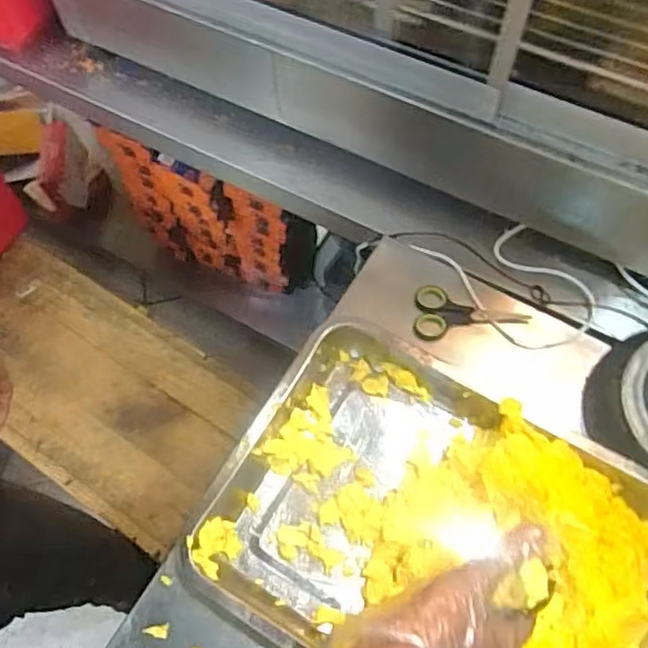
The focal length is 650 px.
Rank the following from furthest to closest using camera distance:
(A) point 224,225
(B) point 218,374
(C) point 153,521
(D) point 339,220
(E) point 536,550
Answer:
(A) point 224,225 > (B) point 218,374 > (C) point 153,521 > (D) point 339,220 > (E) point 536,550

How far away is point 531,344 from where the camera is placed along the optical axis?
2.265 ft

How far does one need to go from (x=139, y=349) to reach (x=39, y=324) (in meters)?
0.191

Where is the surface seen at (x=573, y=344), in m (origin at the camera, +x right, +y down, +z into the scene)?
(0.256, 0.021, 0.677)

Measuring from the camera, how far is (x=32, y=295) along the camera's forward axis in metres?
1.166

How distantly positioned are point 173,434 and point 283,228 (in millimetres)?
416

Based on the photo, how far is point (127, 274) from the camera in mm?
1568

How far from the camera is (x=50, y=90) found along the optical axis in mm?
893

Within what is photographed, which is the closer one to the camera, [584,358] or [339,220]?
[584,358]

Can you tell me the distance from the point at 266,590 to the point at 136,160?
89.5 cm

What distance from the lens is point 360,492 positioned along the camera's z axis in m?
0.613

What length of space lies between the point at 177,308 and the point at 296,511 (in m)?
1.033

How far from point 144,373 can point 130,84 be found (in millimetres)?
469

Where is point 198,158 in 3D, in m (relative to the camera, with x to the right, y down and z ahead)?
(-0.161, -0.211, 0.821)

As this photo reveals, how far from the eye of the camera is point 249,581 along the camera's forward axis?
0.584 meters

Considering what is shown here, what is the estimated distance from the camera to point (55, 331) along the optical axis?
3.719 ft

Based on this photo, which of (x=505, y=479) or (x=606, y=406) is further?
(x=606, y=406)

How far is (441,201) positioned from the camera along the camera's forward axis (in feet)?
2.430

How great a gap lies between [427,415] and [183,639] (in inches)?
11.96

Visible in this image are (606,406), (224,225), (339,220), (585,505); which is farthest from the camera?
(224,225)

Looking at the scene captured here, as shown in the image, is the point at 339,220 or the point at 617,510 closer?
the point at 617,510

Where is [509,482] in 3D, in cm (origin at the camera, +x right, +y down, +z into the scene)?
(15.8, 13.6, 56.2)

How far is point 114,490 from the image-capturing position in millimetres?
1015
